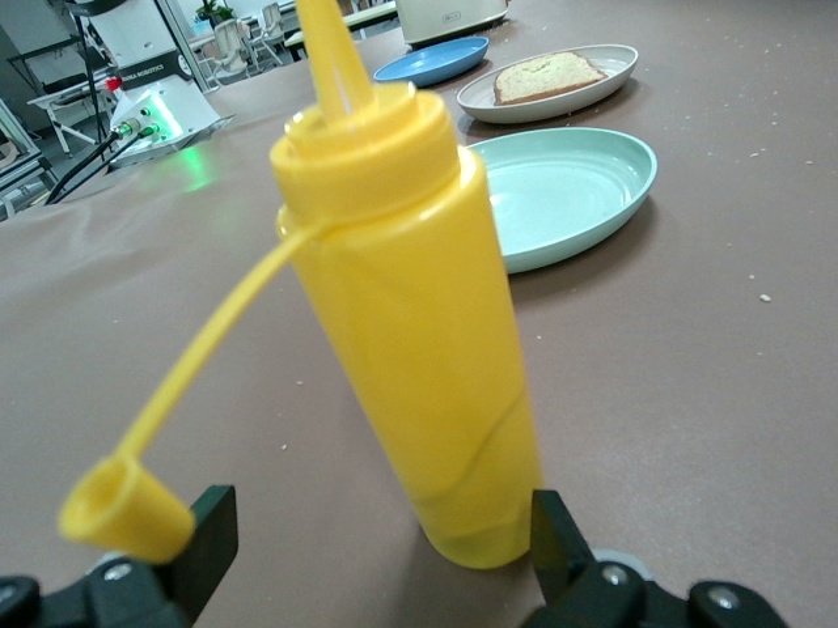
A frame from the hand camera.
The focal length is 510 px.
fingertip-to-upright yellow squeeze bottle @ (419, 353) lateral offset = 1.0 centimeters to the right
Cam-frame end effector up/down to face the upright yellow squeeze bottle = up
